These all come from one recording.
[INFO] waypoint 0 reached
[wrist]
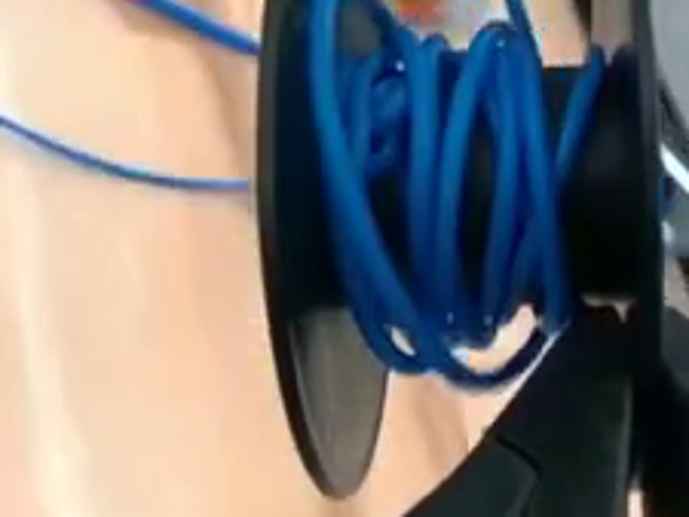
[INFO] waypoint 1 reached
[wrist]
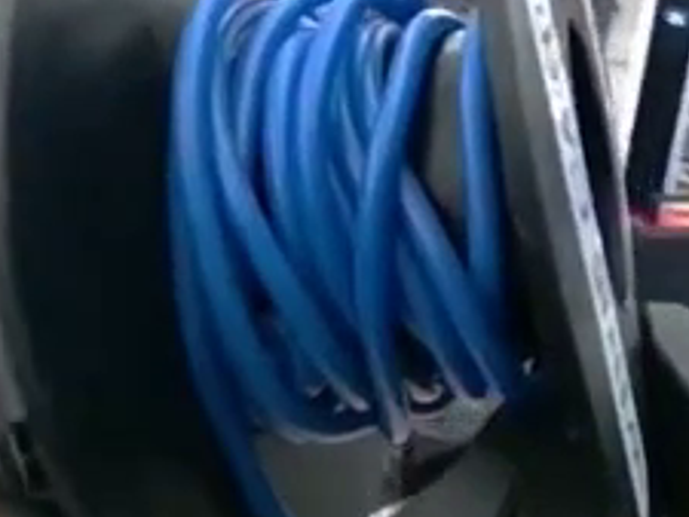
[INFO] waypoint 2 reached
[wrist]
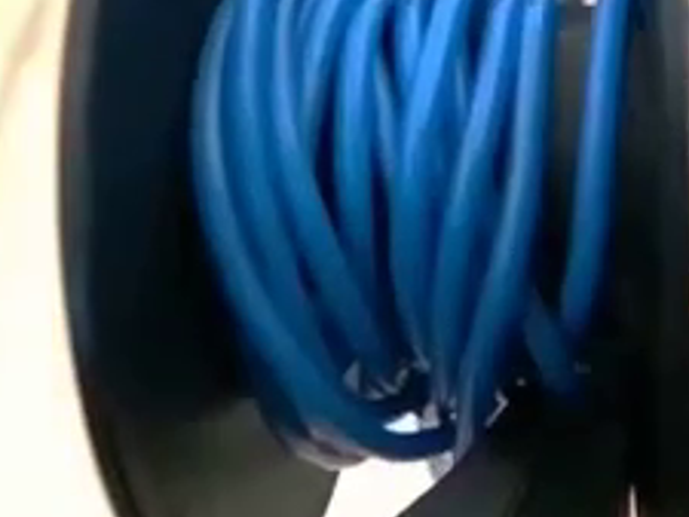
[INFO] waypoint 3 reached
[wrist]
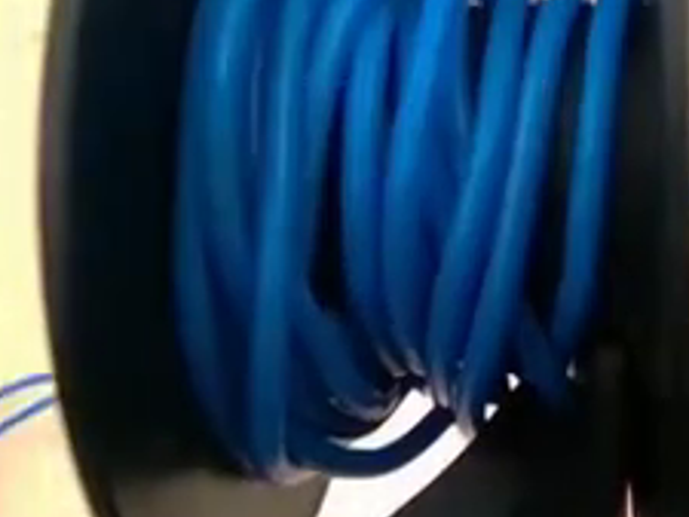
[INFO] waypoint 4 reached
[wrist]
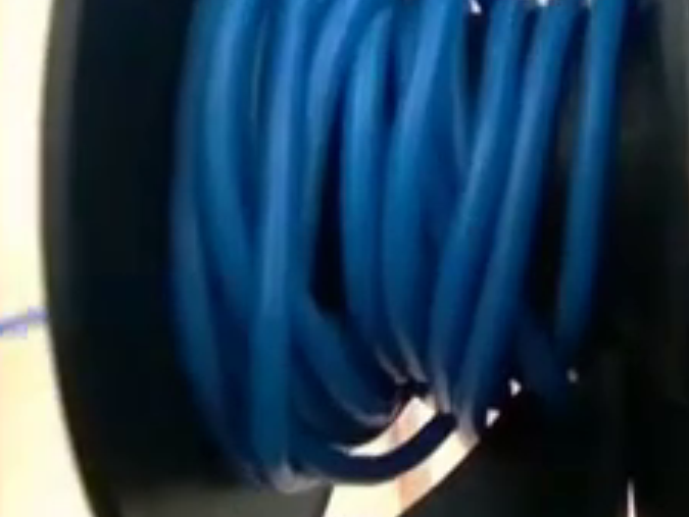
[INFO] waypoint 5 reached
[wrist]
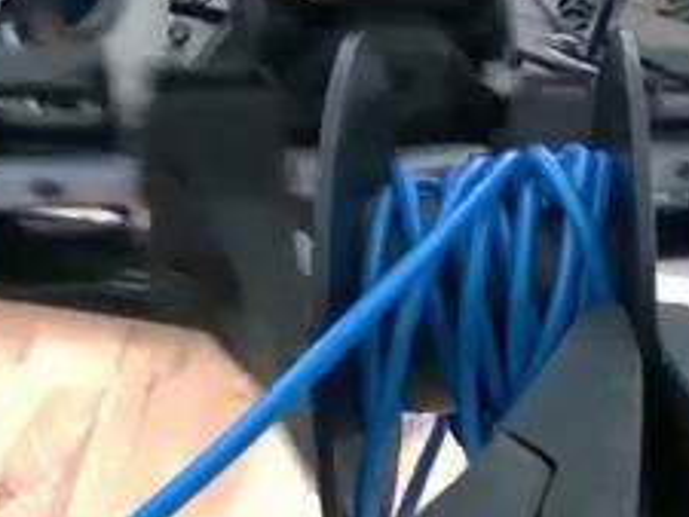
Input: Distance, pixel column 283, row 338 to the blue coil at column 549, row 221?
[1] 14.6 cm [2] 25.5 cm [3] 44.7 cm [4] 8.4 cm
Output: 4
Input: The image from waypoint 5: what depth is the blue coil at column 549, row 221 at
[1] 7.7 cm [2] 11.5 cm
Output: 2
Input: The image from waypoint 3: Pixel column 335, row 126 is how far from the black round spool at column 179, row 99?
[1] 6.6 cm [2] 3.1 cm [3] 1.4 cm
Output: 3
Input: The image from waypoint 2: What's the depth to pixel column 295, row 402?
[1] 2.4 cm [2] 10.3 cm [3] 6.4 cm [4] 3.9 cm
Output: 2
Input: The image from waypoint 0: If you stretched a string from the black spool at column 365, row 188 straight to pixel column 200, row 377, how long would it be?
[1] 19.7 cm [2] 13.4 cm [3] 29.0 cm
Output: 1
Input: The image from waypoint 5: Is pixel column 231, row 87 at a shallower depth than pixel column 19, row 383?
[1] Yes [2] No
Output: 1
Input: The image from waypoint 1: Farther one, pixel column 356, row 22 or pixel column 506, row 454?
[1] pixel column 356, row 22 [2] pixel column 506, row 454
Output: 1
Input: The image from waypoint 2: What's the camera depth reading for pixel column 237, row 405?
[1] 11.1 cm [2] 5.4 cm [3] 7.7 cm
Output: 1
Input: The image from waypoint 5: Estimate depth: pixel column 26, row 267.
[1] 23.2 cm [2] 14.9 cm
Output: 1
